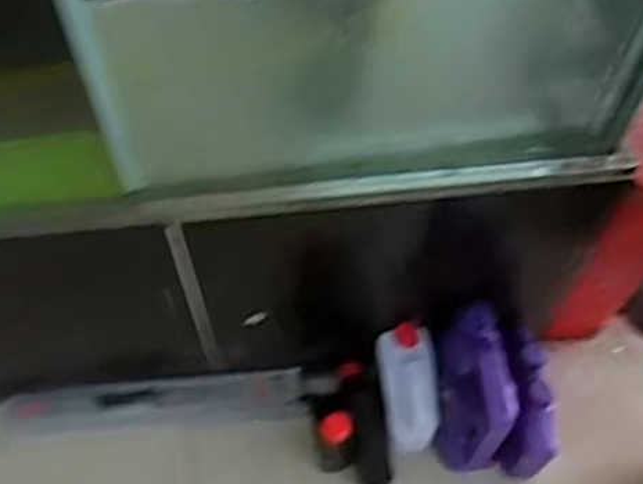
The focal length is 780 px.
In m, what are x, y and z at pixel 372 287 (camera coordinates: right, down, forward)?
(0.084, 0.077, 1.307)

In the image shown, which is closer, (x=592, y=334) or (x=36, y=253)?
(x=36, y=253)

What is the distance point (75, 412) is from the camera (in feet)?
4.54

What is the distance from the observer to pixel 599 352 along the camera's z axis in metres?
1.52

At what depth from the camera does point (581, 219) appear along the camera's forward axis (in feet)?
4.41

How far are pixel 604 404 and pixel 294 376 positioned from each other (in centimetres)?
61.8

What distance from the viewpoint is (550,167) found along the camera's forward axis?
98.1 cm

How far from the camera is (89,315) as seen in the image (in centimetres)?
132.9

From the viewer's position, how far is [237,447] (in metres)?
1.39

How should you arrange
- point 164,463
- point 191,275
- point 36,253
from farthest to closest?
point 164,463
point 36,253
point 191,275

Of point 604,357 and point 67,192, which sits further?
point 604,357

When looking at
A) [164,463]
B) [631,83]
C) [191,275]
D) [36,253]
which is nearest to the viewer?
[631,83]

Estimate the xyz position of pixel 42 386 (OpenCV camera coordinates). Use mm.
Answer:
(-494, 255, 1357)

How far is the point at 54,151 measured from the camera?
1.09 metres

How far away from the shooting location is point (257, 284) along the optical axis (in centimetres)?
135.0

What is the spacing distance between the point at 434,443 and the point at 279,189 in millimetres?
606

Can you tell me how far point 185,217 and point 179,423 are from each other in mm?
572

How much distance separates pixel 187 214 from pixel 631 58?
0.54m

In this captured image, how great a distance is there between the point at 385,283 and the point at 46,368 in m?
0.61

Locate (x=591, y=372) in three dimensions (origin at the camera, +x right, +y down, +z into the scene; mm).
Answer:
(519, 251, 1524)

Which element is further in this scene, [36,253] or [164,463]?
[164,463]

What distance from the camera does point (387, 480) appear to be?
4.334 feet

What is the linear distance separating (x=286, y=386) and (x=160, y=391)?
230 millimetres
